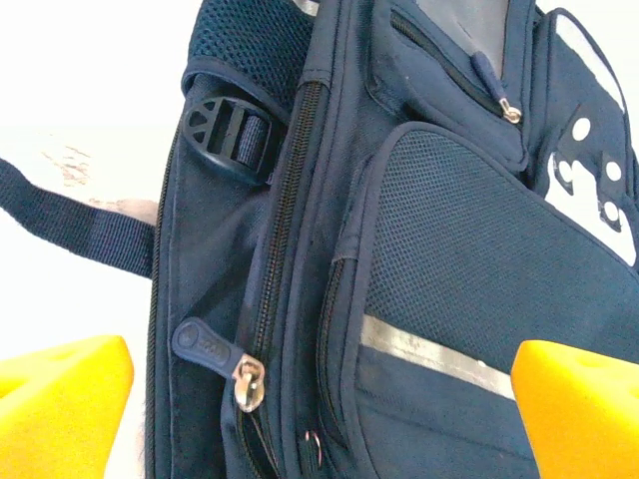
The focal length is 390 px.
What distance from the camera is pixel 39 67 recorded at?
16.9 cm

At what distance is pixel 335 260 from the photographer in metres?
0.14

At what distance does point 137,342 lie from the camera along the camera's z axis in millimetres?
172

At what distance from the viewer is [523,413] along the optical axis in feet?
0.29

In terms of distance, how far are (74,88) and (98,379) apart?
0.15 meters

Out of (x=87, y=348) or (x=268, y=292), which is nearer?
(x=87, y=348)

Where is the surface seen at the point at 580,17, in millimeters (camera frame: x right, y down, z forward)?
(275, -231, 405)

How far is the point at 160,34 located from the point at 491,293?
20.4 centimetres

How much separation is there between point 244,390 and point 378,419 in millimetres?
46

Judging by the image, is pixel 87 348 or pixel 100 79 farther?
pixel 100 79

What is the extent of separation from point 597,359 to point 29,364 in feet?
0.37

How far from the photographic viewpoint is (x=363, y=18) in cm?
17.4

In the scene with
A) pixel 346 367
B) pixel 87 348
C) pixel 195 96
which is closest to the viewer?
pixel 87 348

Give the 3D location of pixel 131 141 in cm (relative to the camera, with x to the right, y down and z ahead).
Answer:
(-8.9, -4.6, 18.4)

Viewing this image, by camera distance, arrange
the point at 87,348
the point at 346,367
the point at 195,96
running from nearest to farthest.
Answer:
the point at 87,348 < the point at 346,367 < the point at 195,96

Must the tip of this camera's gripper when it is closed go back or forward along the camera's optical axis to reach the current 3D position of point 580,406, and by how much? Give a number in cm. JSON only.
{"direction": "back", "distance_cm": 2.5}

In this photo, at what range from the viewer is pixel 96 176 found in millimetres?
175

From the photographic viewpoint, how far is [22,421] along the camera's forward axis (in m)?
0.06

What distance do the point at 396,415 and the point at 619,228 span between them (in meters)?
0.24

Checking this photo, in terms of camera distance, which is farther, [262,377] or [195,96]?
[195,96]

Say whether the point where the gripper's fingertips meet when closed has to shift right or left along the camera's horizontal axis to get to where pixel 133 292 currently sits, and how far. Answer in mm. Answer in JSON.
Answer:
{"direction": "left", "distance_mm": 84}

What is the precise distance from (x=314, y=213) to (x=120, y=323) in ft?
0.34

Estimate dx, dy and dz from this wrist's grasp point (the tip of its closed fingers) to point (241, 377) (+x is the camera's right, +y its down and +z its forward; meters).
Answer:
(-0.025, 0.015, 0.028)

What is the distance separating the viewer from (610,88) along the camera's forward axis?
0.990 feet

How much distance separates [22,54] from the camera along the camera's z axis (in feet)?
0.55

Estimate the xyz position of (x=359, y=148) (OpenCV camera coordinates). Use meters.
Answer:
(0.017, -0.037, 0.162)

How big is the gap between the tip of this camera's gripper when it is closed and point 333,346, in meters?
0.03
